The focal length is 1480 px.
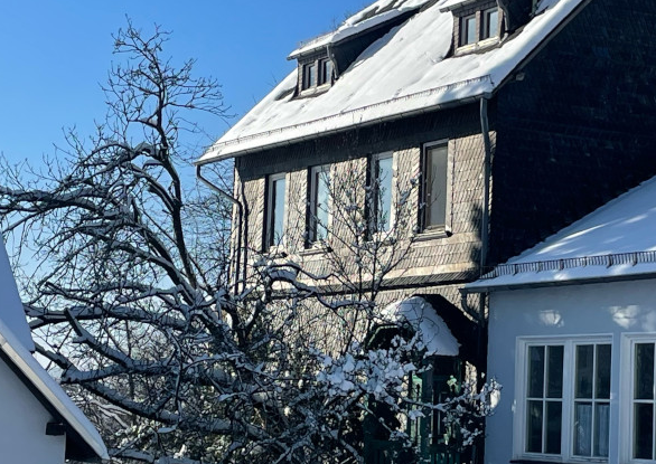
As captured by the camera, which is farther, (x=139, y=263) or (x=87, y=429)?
(x=139, y=263)

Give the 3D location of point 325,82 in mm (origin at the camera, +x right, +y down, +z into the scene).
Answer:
(-55, -2921, 28926)

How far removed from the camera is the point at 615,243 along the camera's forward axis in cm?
1995

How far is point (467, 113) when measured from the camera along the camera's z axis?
23.0 meters

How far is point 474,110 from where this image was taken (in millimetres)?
22849

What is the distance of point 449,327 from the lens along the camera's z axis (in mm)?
22564

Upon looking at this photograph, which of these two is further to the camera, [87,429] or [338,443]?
[338,443]

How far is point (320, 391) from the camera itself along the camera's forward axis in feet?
67.3

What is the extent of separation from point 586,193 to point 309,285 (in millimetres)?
4572

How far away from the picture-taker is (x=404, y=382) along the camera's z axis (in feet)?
69.2

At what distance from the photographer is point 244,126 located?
2963 cm

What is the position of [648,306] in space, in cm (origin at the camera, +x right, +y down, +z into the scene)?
(412, 96, 1899)

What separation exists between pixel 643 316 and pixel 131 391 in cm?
695

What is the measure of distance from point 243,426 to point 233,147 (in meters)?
9.38

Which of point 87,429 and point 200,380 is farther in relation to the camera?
point 200,380

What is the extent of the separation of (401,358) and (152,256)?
3.94m

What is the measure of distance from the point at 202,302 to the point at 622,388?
567 cm

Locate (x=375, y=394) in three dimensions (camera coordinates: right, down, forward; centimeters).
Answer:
(64, 218, 1979)

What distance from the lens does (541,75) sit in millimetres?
22757

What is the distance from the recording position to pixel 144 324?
20.5 m

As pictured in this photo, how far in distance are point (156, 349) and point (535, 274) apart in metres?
5.44
